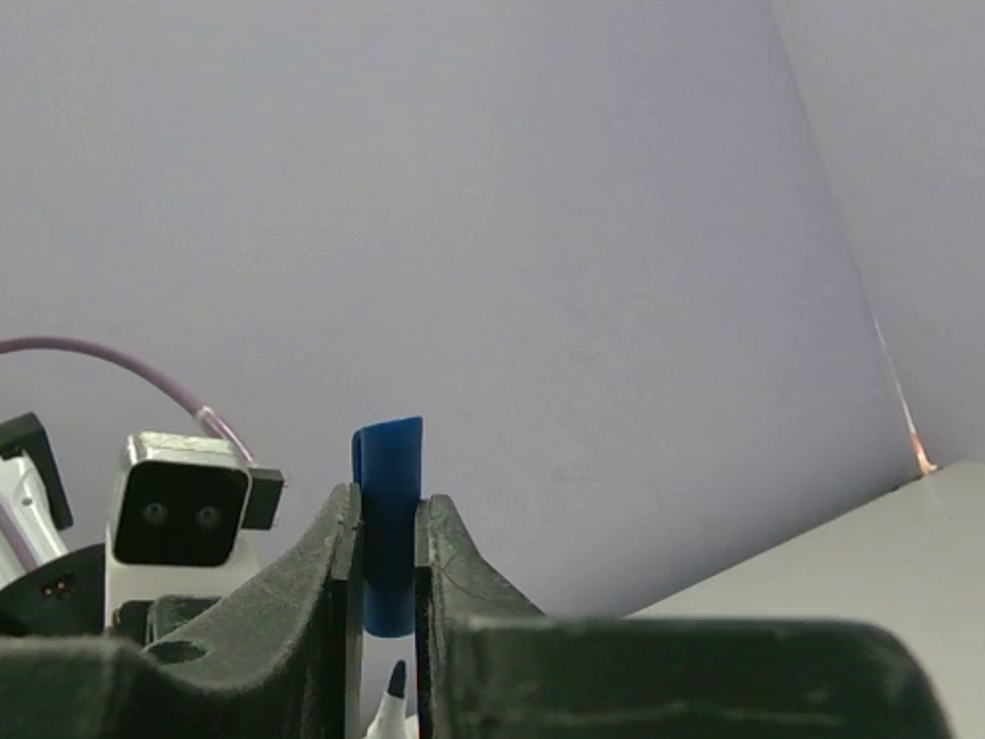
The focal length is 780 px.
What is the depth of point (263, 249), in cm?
72.8
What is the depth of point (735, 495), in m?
0.839
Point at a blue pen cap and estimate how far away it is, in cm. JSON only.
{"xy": [386, 451], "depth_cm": 14.4}
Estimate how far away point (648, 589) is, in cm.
83.7
